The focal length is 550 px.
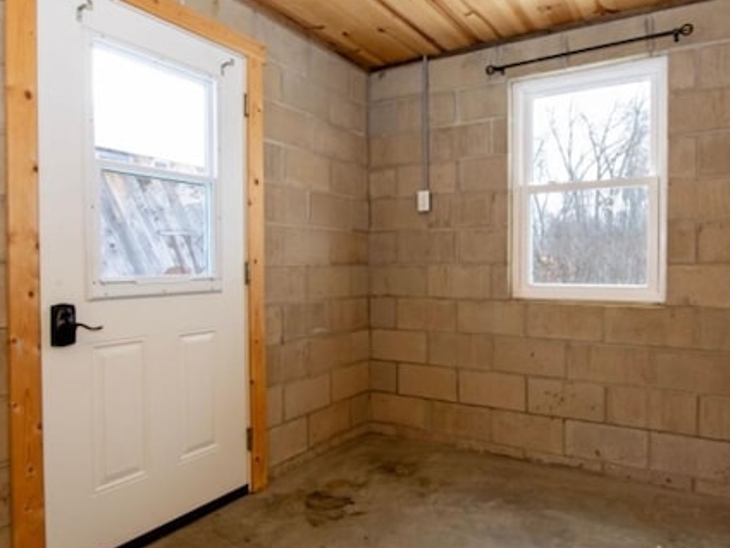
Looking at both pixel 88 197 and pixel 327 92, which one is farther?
pixel 327 92

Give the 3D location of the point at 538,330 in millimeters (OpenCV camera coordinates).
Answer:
(971, 312, 3045)

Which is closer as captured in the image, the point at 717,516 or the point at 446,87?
the point at 717,516

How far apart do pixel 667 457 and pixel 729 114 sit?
66.4 inches

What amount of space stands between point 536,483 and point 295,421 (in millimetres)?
1317

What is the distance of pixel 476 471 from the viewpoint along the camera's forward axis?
9.81ft

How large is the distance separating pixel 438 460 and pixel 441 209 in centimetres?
147

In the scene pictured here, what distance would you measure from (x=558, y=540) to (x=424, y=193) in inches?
78.2

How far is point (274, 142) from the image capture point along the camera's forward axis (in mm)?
2929

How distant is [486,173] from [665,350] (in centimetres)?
135

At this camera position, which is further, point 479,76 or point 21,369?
point 479,76

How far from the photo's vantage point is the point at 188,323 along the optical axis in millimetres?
2508

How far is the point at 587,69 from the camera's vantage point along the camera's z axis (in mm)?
2878

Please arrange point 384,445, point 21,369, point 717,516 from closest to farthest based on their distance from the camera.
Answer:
point 21,369
point 717,516
point 384,445

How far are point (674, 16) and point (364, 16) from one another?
153 cm

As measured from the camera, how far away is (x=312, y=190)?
3.19 meters

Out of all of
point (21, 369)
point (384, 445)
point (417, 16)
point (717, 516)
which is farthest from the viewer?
point (384, 445)

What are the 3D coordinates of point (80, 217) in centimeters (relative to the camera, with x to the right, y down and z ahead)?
(-104, -21, 209)

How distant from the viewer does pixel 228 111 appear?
2.65 meters

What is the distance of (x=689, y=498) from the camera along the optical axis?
2.56 meters

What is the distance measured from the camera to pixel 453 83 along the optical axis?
3.29 metres

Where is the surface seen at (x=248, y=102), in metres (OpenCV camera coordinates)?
(-0.56, -0.84, 2.75)

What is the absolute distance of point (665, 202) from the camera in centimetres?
267
